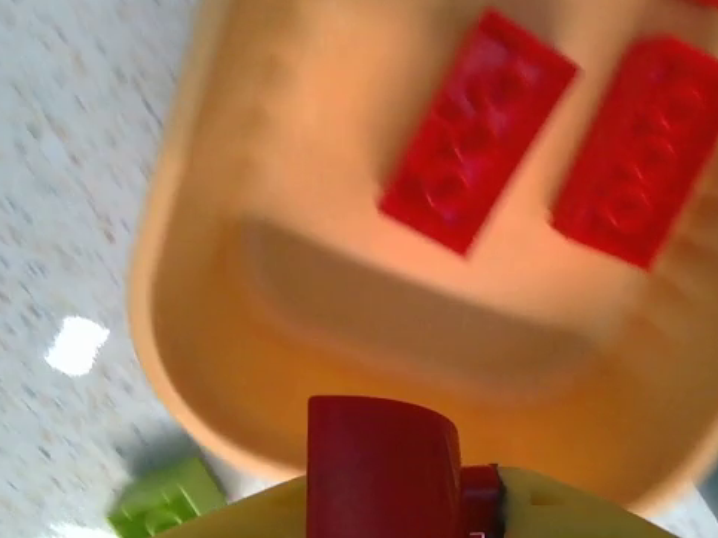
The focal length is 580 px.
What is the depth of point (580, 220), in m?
0.18
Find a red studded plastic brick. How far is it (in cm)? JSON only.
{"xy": [672, 97], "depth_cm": 16.8}
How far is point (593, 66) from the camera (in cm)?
18.2
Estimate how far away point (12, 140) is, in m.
0.18
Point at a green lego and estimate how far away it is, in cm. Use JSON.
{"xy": [177, 492], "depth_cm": 20.5}
